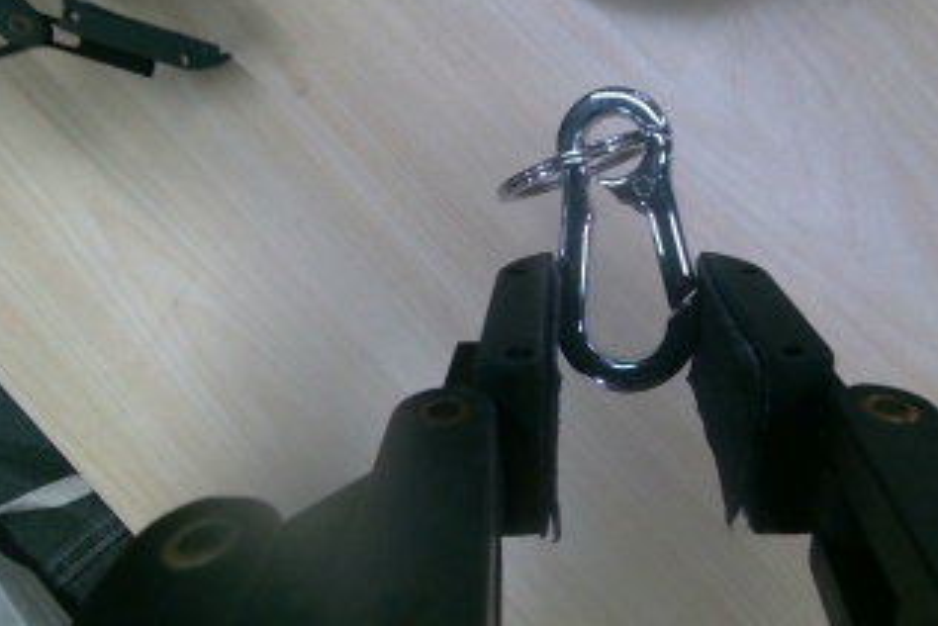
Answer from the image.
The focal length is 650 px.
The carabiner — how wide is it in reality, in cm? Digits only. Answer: 2.1
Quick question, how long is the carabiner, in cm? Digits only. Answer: 5.5
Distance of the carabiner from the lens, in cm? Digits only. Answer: 12.2
